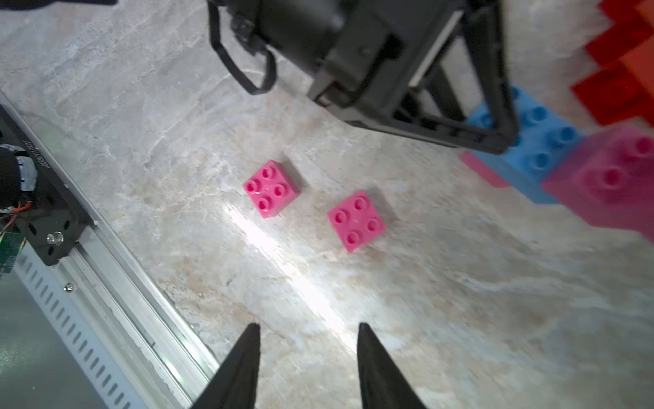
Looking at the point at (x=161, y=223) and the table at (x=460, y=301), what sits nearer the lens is the table at (x=460, y=301).
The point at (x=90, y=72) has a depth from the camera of 9.5 inches.
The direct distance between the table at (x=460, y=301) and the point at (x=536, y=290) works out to 1.9 inches.
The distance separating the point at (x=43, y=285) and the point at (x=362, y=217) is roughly 14.0 inches.
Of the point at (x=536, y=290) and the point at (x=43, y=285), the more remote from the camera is the point at (x=43, y=285).
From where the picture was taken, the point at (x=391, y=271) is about 6.9 inches away.
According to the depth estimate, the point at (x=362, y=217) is 6.4 inches from the camera.
